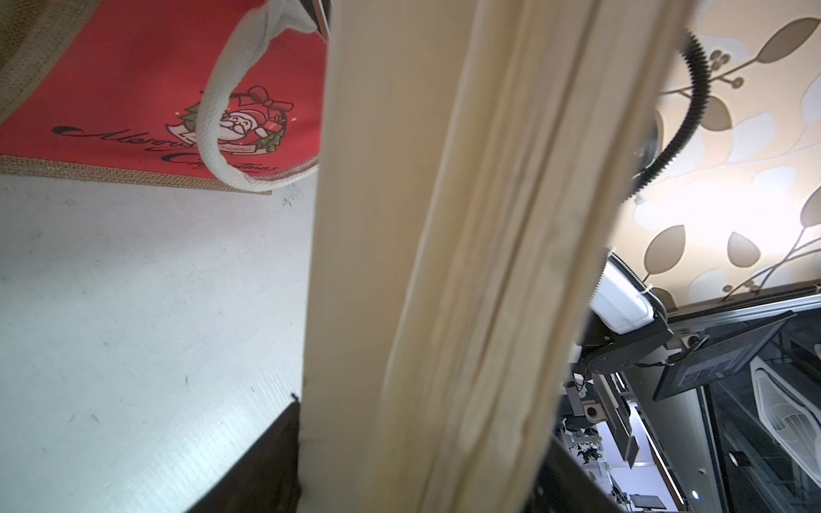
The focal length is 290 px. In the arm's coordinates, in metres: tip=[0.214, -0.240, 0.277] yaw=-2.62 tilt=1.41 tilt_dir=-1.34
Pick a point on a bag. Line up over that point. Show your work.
Bag: pixel (112, 98)
Spot straight below the gripper: (64, 483)
Gap right in the image: about -0.127 m (as if seen from straight overhead; perspective puts the point's pixel right of the landing spot)
Gap up in the image: about 0.169 m
Image right, in the arm's axes = (cos(yaw), sin(yaw)) = (cos(-2.62), sin(-2.62)) = (-0.867, -0.498)
Image up, in the arm's axes = (-sin(yaw), cos(yaw)) = (0.498, -0.867)
Move = gap right * image right + gap up * image up = -0.127 * (-0.867, -0.498) + 0.169 * (0.498, -0.867) = (0.194, -0.083) m
New position = tip + move = (0.214, -0.240) + (0.194, -0.083) = (0.408, -0.323) m
Length of the move = sqrt(0.194^2 + (-0.083)^2) = 0.211 m
Lined up before moving (within 0.02 m)? 0.211 >= 0.02, so no
